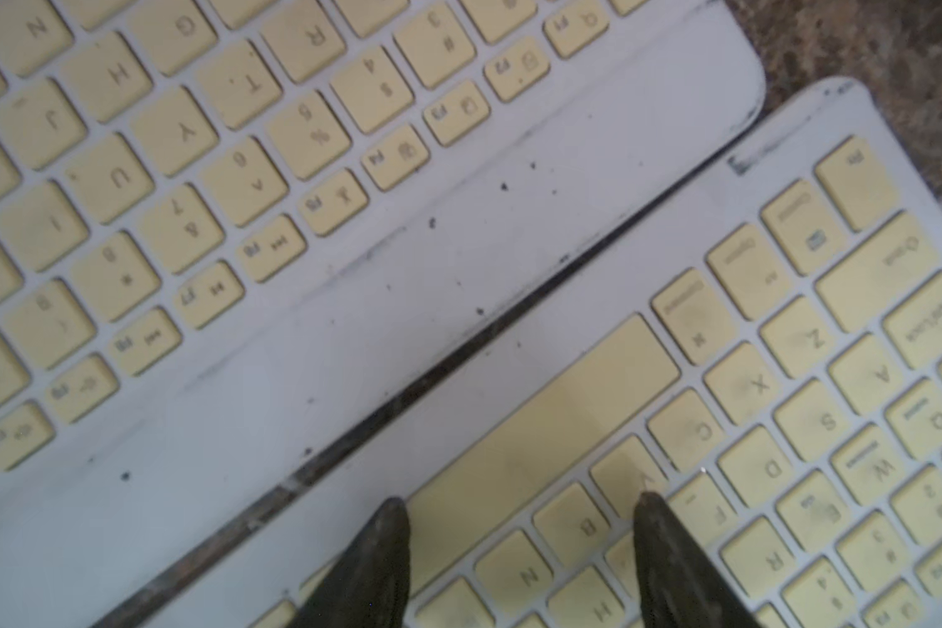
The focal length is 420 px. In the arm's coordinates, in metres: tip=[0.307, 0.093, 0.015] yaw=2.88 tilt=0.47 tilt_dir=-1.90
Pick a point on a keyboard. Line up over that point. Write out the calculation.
Keyboard: pixel (781, 363)
Going straight down, the gripper lands at: (523, 508)
Gap right in the picture ~ 0.063 m
Gap up in the picture ~ 0.032 m
Picture right, in the arm's axes = (cos(yaw), sin(yaw)) = (cos(2.88), sin(2.88)) = (-0.966, 0.259)
Picture up, in the arm's axes = (-sin(yaw), cos(yaw)) = (-0.259, -0.966)
Move = gap right * picture right + gap up * picture up = 0.063 * (-0.966, 0.259) + 0.032 * (-0.259, -0.966) = (-0.069, -0.015) m
Goal = tip + move = (0.307, 0.093) + (-0.069, -0.015) = (0.238, 0.078) m
Length of the move = sqrt((-0.069)**2 + (-0.015)**2) = 0.071 m
Lined up before moving (within 0.02 m)? 0.071 >= 0.02, so no
